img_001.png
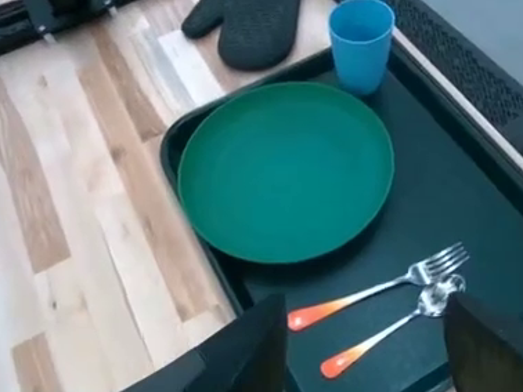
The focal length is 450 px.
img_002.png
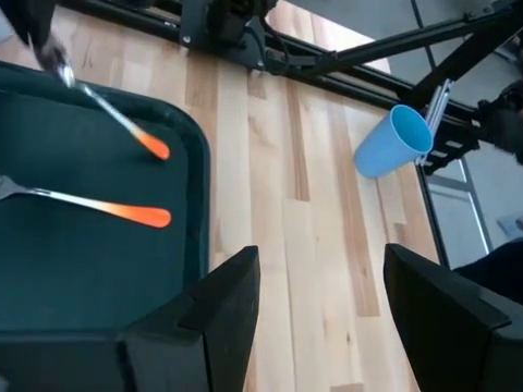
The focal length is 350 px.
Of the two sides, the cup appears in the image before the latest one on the right.
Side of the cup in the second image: right.
